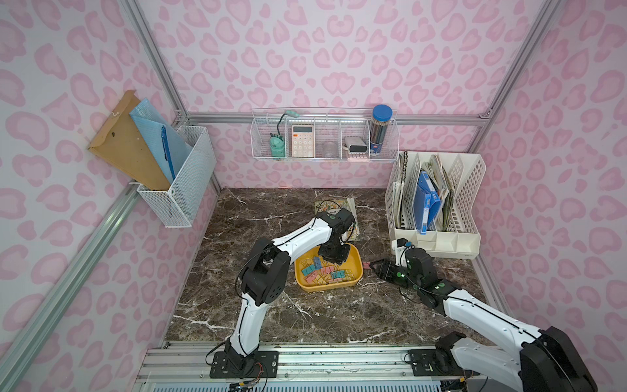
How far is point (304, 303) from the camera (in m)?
0.872
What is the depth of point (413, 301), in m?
0.873
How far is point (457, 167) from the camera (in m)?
0.976
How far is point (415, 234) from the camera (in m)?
0.950
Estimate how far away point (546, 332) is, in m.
0.439
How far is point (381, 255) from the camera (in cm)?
99.3
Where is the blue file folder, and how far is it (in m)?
(426, 204), 0.883 m
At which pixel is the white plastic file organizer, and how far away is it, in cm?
(430, 205), 88.5 cm
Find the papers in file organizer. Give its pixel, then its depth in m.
(433, 169), 0.968 m
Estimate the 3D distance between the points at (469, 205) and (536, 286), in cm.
36.2
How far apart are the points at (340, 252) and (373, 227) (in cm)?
30.8
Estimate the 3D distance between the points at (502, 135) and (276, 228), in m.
0.980
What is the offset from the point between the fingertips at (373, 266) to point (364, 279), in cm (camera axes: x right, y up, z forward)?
-1.7, -6.9, 7.6
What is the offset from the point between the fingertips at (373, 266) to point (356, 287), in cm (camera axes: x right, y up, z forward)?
-5.4, -9.2, 5.6
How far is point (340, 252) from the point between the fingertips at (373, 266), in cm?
12.9
